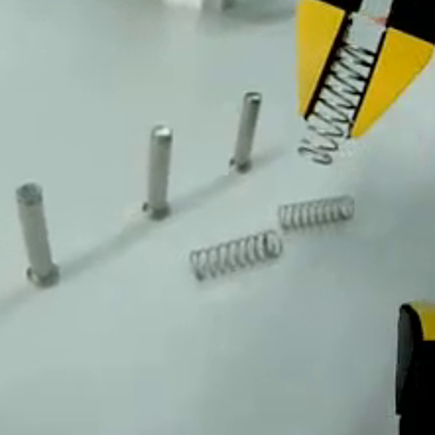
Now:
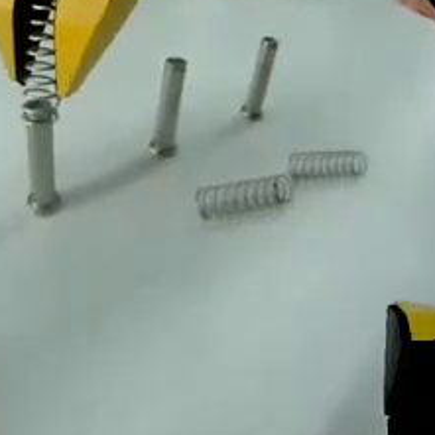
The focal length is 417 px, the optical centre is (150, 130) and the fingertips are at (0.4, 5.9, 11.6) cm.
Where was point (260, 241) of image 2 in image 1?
[253, 297]
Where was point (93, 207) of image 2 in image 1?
[90, 276]
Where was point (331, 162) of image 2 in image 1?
[319, 210]
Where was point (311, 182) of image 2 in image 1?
[300, 231]
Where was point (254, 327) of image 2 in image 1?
[251, 380]
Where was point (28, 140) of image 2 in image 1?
[22, 220]
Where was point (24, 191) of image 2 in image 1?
[23, 265]
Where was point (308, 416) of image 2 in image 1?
out of view
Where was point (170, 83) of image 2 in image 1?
[157, 152]
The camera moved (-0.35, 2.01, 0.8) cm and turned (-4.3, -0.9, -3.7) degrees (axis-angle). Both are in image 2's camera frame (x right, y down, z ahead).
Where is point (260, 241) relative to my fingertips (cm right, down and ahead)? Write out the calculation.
Match in image 1: (253, 297)
Lens distortion: too large to triangulate
Estimated depth ≈ 20.1 cm
Right of the camera ≈ 5.6 cm
Down from the camera ≈ 5.6 cm
Offset = (right, down, depth) − fingertips = (5.6, 5.6, 20.1) − (0.4, 5.9, 11.6) = (5.2, -0.3, 8.5) cm
Would closing now pinch that exact spot? no
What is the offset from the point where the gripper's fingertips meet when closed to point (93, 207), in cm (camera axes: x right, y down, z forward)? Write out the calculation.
Match in image 1: (90, 276)
Lens distortion: too large to triangulate
Estimated depth ≈ 20.9 cm
Right of the camera = (x − centre x) × depth / focal length = (93 − 150) × 20.9 / 417 = -2.9 cm
Down from the camera = (y − centre y) × depth / focal length = (207 − 130) × 20.9 / 417 = 3.9 cm
Offset = (right, down, depth) − fingertips = (-2.9, 3.9, 20.9) − (0.4, 5.9, 11.6) = (-3.3, -2.0, 9.3) cm
Would closing now pinch that exact spot? no
